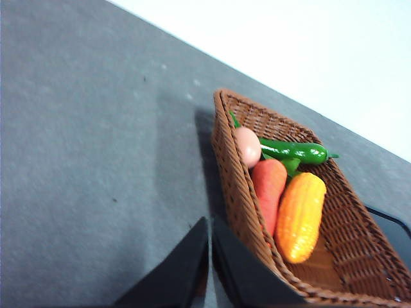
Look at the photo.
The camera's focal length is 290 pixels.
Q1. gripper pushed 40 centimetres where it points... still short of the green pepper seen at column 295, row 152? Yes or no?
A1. no

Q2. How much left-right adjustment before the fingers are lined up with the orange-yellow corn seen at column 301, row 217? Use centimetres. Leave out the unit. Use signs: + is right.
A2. +8.9

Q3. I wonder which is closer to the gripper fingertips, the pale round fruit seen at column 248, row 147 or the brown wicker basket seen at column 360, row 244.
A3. pale round fruit

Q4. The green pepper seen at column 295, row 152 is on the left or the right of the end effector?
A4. right

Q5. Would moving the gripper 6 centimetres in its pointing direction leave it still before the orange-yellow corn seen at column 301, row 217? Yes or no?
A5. yes

